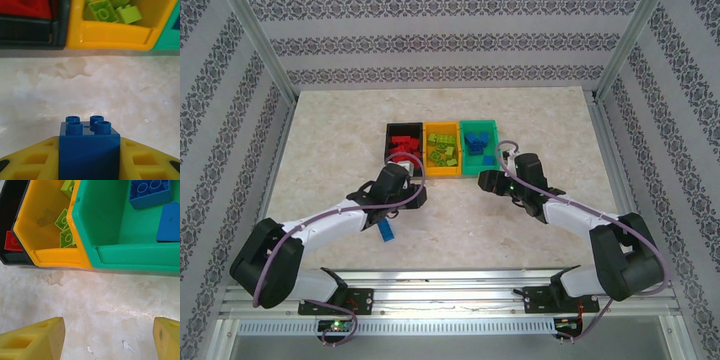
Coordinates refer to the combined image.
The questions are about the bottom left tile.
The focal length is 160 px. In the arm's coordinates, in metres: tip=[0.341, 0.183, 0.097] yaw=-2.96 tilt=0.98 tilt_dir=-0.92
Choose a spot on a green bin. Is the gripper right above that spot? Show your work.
Green bin: pixel (148, 253)
Going straight down, the gripper lands at: (156, 326)
Error right in the picture: about 0.014 m (as if seen from straight overhead; perspective puts the point's pixel left of the landing spot)
Error up in the picture: about 0.060 m
Picture right, in the arm's axes = (cos(yaw), sin(yaw)) = (cos(-2.96), sin(-2.96)) = (-0.984, -0.181)
Picture up, in the arm's axes = (-sin(yaw), cos(yaw)) = (0.181, -0.984)
Move = error right * picture right + error up * picture up = 0.014 * (-0.984, -0.181) + 0.060 * (0.181, -0.984) = (-0.003, -0.062) m
Target = tip + move = (0.341, 0.183) + (-0.003, -0.062) = (0.338, 0.121) m
Distance to move = sqrt((-0.003)^2 + (-0.062)^2) = 0.062 m
Lined up (within 0.02 m)? 0.062 >= 0.02, so no
